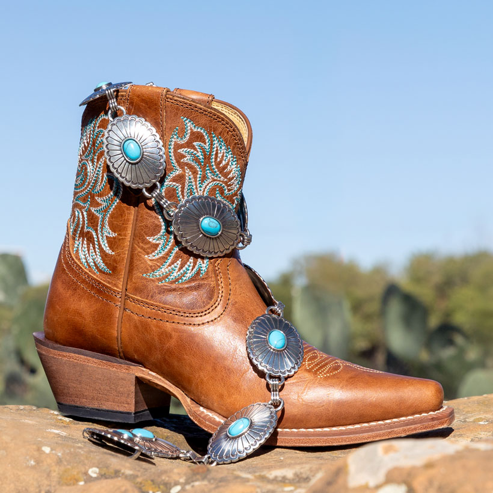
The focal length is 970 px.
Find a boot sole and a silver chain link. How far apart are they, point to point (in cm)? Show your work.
Boot sole: pixel (153, 398), depth ≈ 69.7 cm
Silver chain link: pixel (162, 202), depth ≈ 65.7 cm
Difference across the image ≈ 14.0 cm
Depth difference = 69.7 − 65.7 = 4.0 cm
Straight-line distance = √(difference across the image² + depth difference²) = √(14.0² + 4.0²) = 14.6 cm
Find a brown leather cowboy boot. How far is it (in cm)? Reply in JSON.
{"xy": [192, 287], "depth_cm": 66.3}
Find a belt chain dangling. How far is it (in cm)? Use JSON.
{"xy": [210, 226], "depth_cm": 65.8}
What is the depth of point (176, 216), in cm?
65.5
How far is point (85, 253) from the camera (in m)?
0.687
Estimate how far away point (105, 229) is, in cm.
67.5
